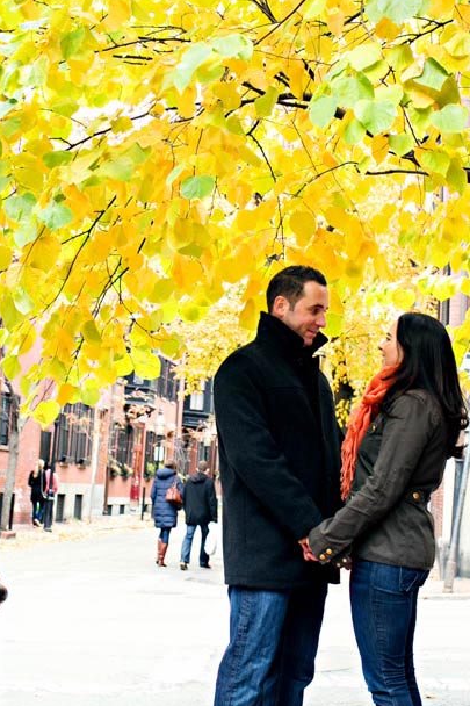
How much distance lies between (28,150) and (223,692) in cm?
217

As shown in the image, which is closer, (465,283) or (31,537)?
(465,283)

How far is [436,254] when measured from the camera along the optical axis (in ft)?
25.2

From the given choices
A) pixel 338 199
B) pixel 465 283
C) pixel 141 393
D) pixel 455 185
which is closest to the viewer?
pixel 455 185

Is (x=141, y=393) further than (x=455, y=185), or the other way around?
(x=141, y=393)

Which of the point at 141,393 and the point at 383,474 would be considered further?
the point at 141,393

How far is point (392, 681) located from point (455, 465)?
64.2 feet

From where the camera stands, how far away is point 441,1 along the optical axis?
464cm

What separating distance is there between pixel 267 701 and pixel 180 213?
187cm

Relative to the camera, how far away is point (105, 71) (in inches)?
233

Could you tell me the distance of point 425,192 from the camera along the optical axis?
20.4 ft

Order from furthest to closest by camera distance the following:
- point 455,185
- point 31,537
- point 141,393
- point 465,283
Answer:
point 141,393 > point 31,537 > point 465,283 > point 455,185

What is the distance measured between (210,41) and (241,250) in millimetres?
2023

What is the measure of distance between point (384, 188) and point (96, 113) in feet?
63.3

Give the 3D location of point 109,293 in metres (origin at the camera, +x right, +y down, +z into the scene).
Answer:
(-0.62, -0.30, 6.86)

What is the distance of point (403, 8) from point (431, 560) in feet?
7.57

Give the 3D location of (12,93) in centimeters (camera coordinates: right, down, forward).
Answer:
(-88, -102, 542)

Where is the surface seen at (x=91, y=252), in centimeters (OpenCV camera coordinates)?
(-57, -40, 549)

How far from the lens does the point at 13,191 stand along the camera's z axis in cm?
544

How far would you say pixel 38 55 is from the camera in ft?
17.6

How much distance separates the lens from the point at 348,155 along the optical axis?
7463 mm

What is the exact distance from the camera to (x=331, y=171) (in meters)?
5.82

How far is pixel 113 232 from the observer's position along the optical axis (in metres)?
5.47
